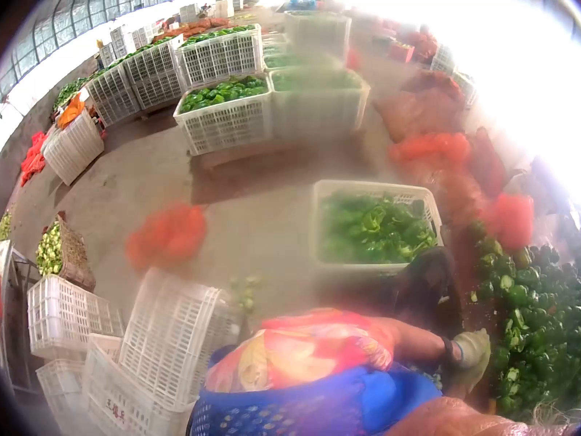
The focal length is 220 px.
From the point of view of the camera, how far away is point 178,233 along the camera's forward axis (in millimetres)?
1041

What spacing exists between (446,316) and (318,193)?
60.1 cm

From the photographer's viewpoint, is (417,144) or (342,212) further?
(417,144)

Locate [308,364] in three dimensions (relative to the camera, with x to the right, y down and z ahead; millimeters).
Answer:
(10, 88, 114)

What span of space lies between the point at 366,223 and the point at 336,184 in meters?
0.179

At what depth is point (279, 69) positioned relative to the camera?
43.47 inches

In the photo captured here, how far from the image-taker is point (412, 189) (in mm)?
840

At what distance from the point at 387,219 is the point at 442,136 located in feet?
2.339

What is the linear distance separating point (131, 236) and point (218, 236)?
1.753 feet

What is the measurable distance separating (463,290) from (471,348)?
0.262 m

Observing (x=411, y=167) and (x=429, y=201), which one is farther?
(x=411, y=167)

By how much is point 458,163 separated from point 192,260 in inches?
54.09

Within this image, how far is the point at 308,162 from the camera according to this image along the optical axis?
3.632 ft

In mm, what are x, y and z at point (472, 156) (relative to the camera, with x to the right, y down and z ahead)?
(926, -327, 830)

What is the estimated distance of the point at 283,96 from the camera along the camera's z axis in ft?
3.348

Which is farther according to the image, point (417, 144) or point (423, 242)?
point (417, 144)

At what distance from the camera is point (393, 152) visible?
105.4 centimetres

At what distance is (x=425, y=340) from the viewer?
0.970ft

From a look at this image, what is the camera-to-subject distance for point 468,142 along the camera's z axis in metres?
0.886

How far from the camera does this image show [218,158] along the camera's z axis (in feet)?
3.756

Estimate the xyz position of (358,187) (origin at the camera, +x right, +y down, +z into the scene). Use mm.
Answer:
(250, -113, 790)
